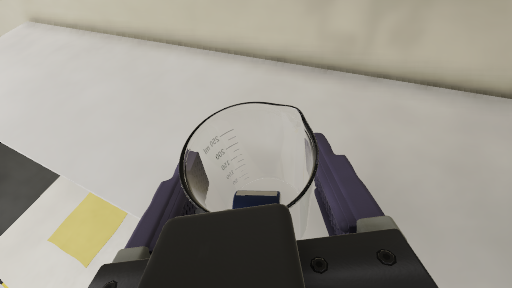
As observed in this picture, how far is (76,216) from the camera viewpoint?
77.3 cm

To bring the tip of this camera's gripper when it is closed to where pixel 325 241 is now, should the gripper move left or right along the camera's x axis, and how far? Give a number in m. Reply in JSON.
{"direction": "right", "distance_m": 0.022}

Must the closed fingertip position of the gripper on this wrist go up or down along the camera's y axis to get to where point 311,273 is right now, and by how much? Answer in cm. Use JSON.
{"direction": "down", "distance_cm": 2.3}

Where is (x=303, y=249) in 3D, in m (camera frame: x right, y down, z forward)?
(0.014, 0.031, 0.067)

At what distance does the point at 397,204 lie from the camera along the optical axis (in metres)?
0.232

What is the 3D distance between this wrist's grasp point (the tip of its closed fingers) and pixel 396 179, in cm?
17.9

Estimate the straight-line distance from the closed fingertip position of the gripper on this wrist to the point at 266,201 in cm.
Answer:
3.4

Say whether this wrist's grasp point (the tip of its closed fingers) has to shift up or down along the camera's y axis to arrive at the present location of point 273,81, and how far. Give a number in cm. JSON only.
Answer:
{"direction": "up", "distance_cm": 11.2}

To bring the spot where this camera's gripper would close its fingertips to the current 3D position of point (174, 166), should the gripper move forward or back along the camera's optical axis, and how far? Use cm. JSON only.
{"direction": "forward", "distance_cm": 14.1}

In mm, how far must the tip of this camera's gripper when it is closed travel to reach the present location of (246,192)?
32

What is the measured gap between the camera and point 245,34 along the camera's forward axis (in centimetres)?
38.9

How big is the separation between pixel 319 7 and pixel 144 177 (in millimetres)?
321

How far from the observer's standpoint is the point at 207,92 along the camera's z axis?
375 mm

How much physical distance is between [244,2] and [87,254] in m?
0.815

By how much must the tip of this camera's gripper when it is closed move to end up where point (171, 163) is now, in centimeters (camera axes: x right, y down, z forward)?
(-11.1, 1.5, 14.5)

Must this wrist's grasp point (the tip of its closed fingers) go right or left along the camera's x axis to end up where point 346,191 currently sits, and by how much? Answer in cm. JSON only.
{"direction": "right", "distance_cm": 3.9}

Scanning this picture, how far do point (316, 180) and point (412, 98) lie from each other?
25.8 centimetres

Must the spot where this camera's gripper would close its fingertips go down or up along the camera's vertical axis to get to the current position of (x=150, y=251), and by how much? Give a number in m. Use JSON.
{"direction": "down", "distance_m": 0.031}

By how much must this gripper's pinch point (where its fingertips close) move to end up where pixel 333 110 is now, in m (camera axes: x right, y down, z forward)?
(0.108, -0.057, 0.157)

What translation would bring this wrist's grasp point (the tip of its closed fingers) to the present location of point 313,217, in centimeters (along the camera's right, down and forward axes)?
(6.0, 6.5, 7.8)
